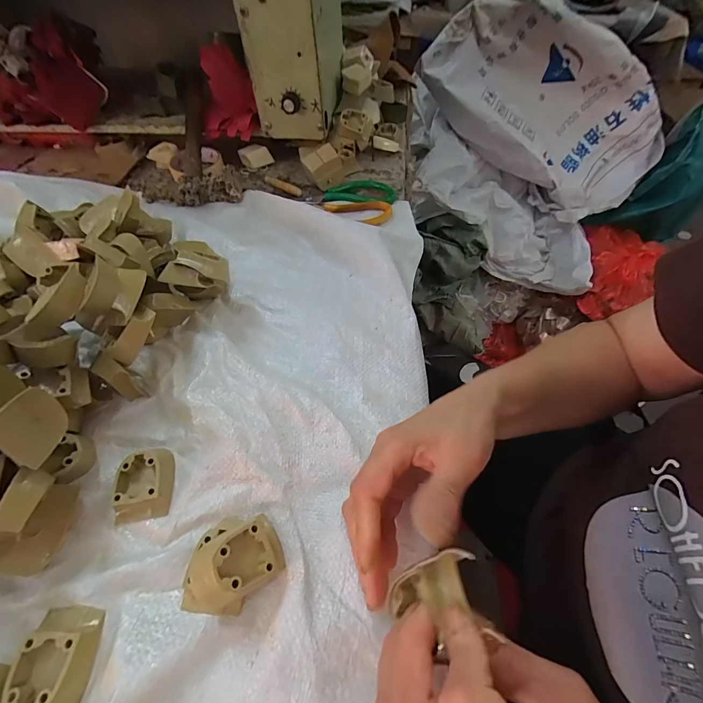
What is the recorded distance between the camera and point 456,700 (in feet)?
0.403

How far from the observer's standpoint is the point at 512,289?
3.571ft

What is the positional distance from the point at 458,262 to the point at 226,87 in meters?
0.623

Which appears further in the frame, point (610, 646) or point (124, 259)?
point (124, 259)

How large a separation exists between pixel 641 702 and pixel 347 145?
665 mm

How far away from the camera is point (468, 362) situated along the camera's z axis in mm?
1210

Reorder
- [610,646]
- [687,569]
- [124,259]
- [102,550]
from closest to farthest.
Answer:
[687,569]
[610,646]
[102,550]
[124,259]

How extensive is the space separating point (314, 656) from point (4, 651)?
0.202m

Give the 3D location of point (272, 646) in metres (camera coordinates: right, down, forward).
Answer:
(-0.048, 0.178, 0.214)

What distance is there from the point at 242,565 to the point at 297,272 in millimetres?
306

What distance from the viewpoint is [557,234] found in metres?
1.051

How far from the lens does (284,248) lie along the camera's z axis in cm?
45.3

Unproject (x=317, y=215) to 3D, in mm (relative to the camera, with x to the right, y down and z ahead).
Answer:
(-43, -170, 443)

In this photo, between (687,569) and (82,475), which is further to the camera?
(82,475)

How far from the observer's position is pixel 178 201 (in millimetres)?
533

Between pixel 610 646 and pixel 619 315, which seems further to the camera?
pixel 619 315

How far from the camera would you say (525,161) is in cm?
94.3

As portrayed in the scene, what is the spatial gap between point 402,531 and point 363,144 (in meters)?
0.557

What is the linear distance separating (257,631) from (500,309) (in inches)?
42.15

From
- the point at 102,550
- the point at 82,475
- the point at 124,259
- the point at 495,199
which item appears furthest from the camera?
the point at 495,199

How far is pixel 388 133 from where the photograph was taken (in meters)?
0.624

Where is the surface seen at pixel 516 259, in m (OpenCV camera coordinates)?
(0.471, -0.262, 1.013)

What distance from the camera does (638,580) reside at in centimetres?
23.3
